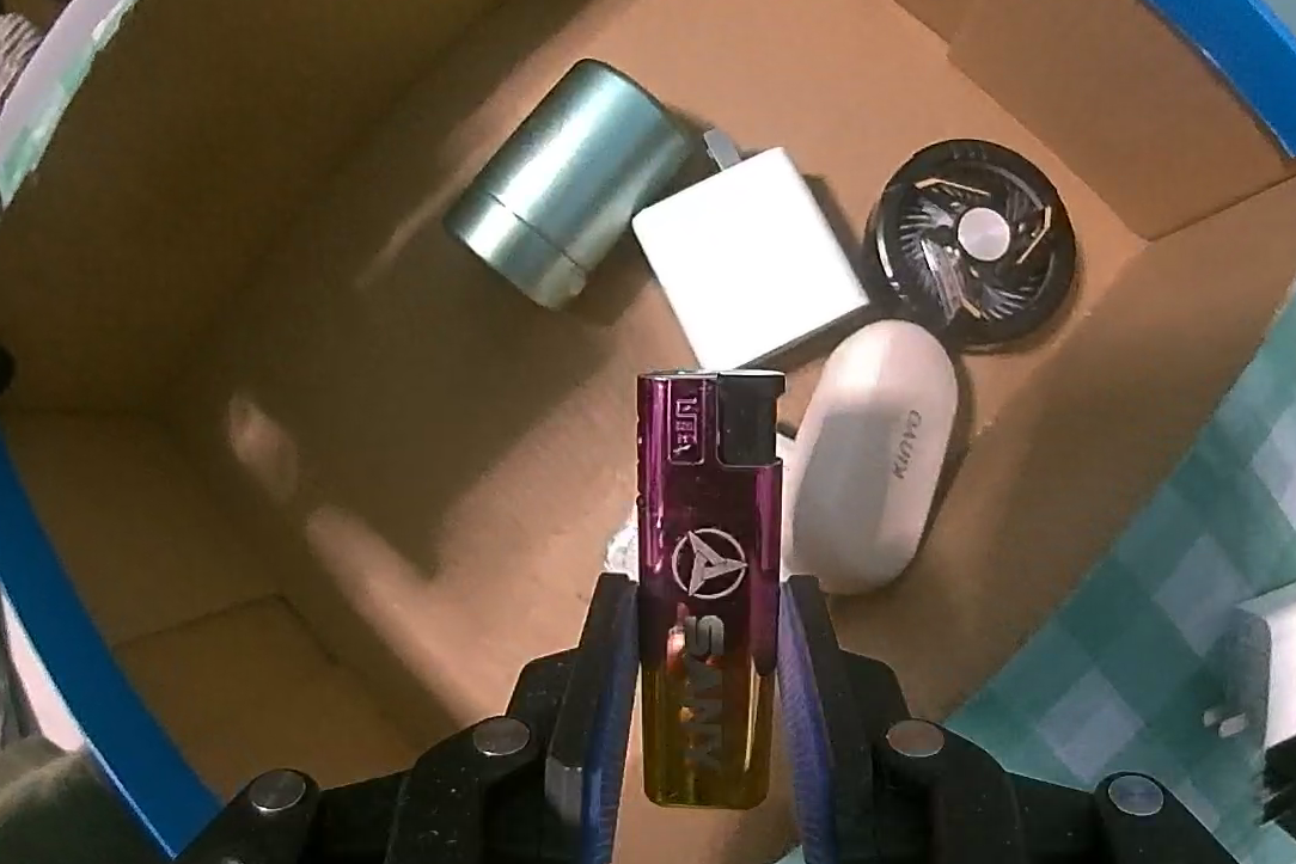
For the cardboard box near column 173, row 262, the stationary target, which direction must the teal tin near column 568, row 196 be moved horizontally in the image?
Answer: Left.
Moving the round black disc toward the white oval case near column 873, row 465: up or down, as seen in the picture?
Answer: Down.
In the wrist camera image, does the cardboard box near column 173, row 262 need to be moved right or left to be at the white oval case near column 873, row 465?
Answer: Right.
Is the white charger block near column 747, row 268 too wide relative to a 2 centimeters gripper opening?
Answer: Yes.
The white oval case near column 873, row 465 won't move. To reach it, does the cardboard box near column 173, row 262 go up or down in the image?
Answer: Down.
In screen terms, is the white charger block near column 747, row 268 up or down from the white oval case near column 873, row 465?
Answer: Up.
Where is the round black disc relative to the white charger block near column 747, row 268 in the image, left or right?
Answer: Right.
